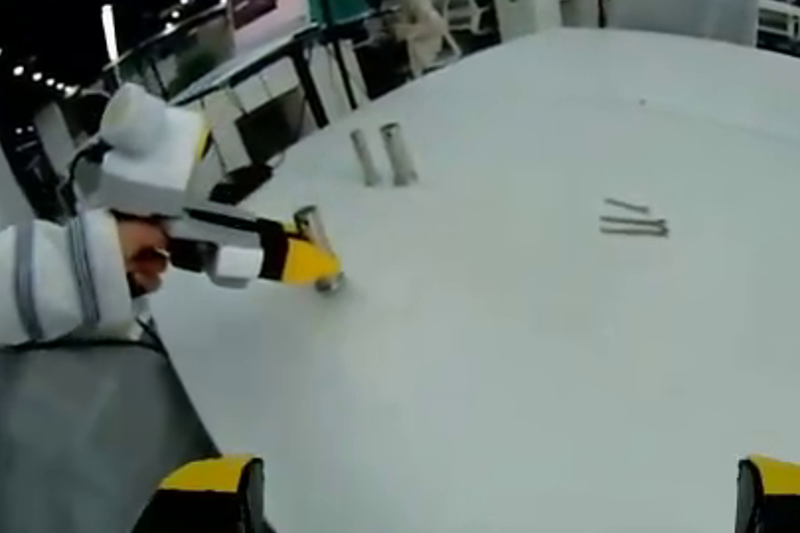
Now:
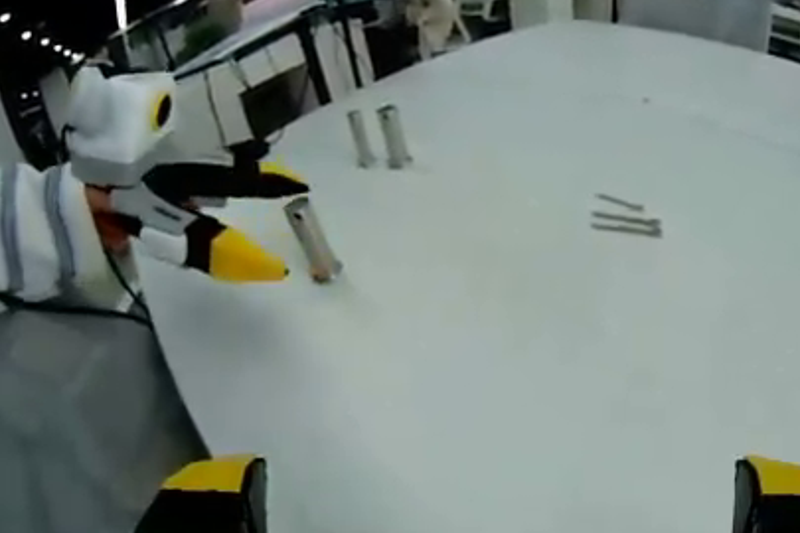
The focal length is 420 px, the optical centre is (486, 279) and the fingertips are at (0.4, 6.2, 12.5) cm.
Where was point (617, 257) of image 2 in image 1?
[623, 259]
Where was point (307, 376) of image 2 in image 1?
[324, 387]
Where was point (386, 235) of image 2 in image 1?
[396, 250]
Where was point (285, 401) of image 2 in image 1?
[303, 413]
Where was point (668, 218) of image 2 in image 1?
[672, 217]
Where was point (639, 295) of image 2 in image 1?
[649, 294]
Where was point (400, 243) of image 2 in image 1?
[410, 257]
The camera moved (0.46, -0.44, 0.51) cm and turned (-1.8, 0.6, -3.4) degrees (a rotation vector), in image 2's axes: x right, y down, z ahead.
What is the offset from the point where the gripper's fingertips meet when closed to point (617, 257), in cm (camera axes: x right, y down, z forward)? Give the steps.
Same point in image 1: (623, 259)
Lens distortion: small
With the camera's turn undone = (623, 259) rotated by (1.8, -0.6, 3.4) degrees = (620, 254)
Parallax in x = 620 - 617 = 3 px, too small to triangulate
Depth ~ 27.8 cm
Right of the camera ~ 9.0 cm
Down from the camera ~ -1.6 cm
From the fingertips = (right, down, depth) - fingertips = (9.0, -1.6, 27.8) - (0.4, 6.2, 12.5) = (8.6, -7.8, 15.3) cm
If I closed now, would that point be between the fingertips? no
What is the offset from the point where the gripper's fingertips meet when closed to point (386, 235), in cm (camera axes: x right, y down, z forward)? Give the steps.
Same point in image 1: (396, 250)
Lens distortion: small
With the camera's turn undone = (396, 250) rotated by (1.8, -0.6, 3.4) degrees = (393, 231)
Parallax in x = 393 - 386 = 7 px, too small to triangulate
Depth ~ 32.9 cm
Right of the camera ~ -8.1 cm
Down from the camera ~ -3.5 cm
From the fingertips = (right, down, depth) - fingertips = (-8.1, -3.5, 32.9) - (0.4, 6.2, 12.5) = (-8.5, -9.7, 20.4) cm
If I closed now, would that point be between the fingertips? no
